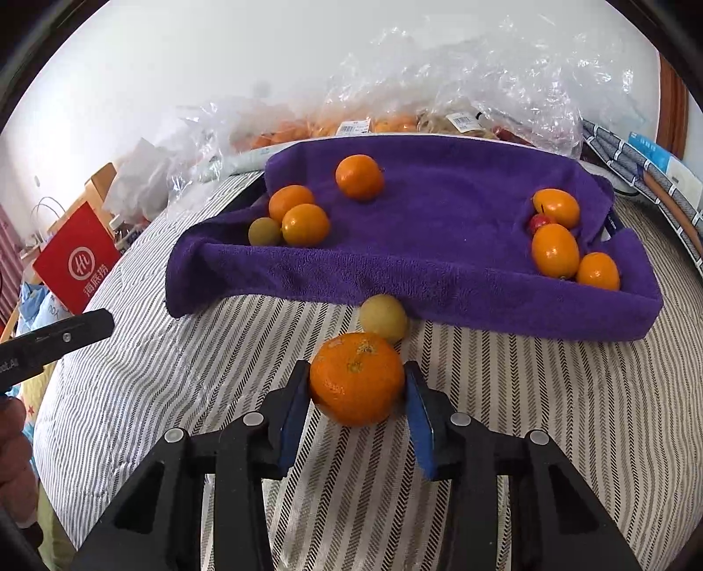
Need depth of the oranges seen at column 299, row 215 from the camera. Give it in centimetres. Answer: 18.0
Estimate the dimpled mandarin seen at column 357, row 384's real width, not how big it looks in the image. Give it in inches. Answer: 1.5
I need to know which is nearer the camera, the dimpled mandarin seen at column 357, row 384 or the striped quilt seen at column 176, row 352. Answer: dimpled mandarin
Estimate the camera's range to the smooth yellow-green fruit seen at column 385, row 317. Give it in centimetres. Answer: 12.8
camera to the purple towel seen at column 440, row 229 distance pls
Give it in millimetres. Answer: 187
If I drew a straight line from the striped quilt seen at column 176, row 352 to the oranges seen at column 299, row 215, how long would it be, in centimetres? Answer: 13.2
